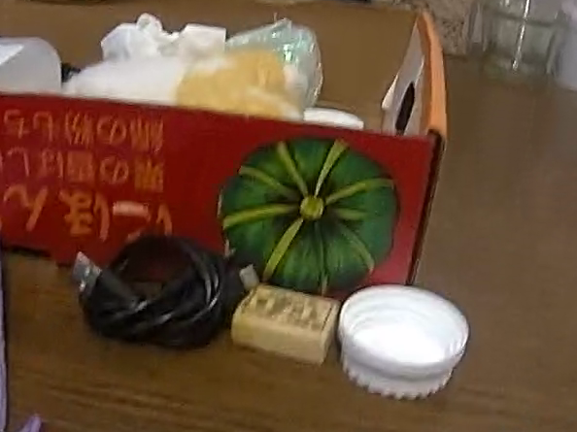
1. Picture this frame reflected across its vertical center line. On which side of the small white cap seen at (404, 337), left or right, does the small beige block seen at (291, 323) land?
right
2. Does dragging the small white cap seen at (404, 337) rightward take it away from the middle of the image?
yes
